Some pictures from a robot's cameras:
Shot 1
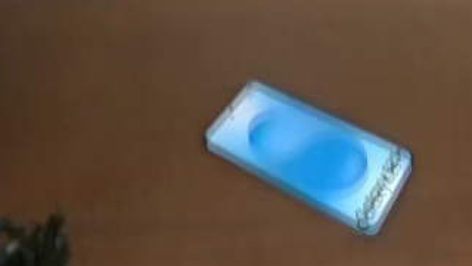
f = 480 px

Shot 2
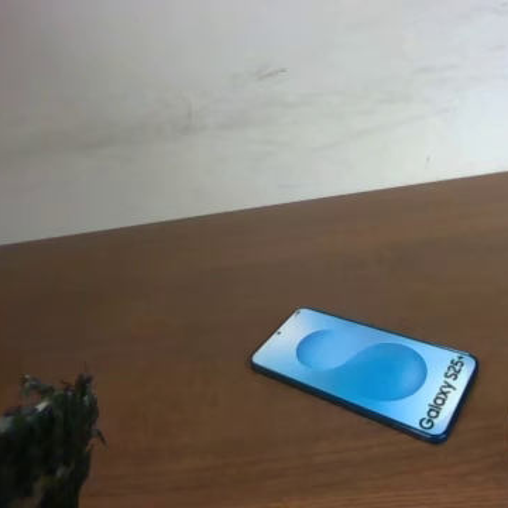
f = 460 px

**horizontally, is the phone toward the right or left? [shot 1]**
Right

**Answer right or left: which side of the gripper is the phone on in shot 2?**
Right

